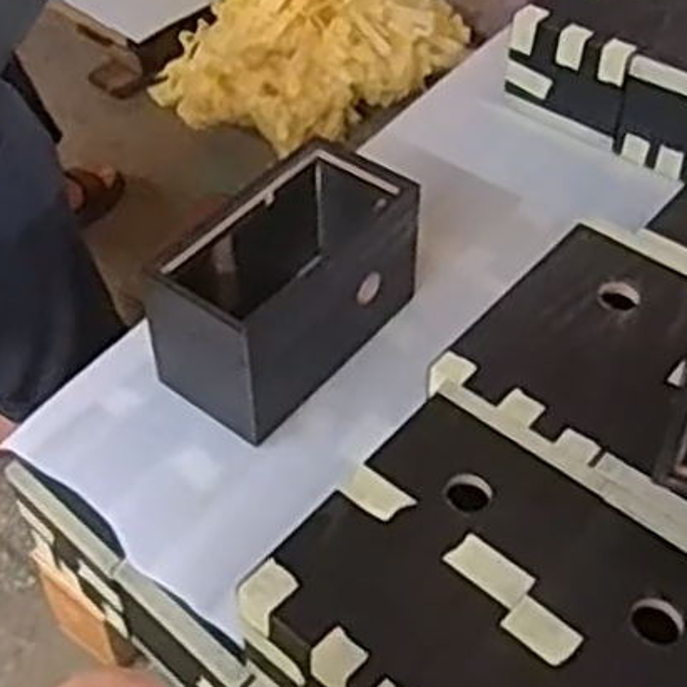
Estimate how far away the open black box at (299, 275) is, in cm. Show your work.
Edges: (171, 391), (401, 174)
True size ≈ 26.5 cm
Apparent size = sqrt((401 - 171)^2 + (391 - 174)^2) = 316 px
Focal length ≈ 1080 px
Distance = focal length * true size / apparent size = 1080 * 26.5 / 316 = 90.6 cm
